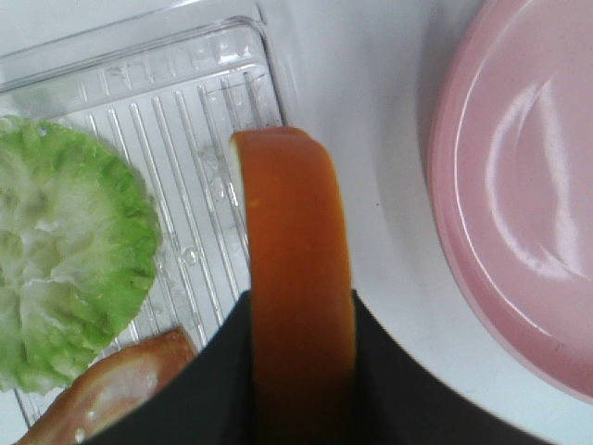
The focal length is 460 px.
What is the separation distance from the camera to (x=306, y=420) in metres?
0.078

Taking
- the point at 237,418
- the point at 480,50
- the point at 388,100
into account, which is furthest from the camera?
the point at 388,100

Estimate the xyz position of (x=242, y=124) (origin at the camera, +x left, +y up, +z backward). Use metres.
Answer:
(0.024, 0.036, -0.211)

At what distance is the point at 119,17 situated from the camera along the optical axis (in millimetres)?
209

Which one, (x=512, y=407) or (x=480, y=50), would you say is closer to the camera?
(x=480, y=50)

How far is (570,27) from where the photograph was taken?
19.2 centimetres

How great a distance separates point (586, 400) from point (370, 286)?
99 mm

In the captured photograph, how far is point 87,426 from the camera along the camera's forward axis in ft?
0.686

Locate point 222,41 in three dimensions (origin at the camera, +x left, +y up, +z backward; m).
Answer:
(0.033, 0.073, -0.208)

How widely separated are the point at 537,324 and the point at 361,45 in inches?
5.83

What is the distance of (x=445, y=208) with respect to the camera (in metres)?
0.191

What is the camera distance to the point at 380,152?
21.0 cm

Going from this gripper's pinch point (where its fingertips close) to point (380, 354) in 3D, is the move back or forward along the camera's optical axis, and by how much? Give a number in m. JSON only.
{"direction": "back", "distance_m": 0.036}

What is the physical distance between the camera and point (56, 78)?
8.43 inches

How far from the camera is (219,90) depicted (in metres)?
0.210

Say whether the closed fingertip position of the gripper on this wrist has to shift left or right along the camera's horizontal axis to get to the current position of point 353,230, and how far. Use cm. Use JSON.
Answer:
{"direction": "right", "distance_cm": 2.8}

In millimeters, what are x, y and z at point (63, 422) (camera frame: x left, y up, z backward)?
(98, -93, -196)

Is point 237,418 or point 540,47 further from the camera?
point 540,47

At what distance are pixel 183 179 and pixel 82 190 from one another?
0.046 metres

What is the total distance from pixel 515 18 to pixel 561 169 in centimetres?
6.7

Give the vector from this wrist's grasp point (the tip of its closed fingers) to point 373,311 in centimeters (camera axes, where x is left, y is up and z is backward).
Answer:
(-3.8, -2.1, -10.0)

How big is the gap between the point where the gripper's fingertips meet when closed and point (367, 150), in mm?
111

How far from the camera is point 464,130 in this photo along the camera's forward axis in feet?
0.645

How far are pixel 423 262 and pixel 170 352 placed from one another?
0.130m

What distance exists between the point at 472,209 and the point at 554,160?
4.2cm

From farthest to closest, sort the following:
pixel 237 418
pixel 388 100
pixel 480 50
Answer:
pixel 388 100 → pixel 480 50 → pixel 237 418

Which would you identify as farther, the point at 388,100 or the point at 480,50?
the point at 388,100
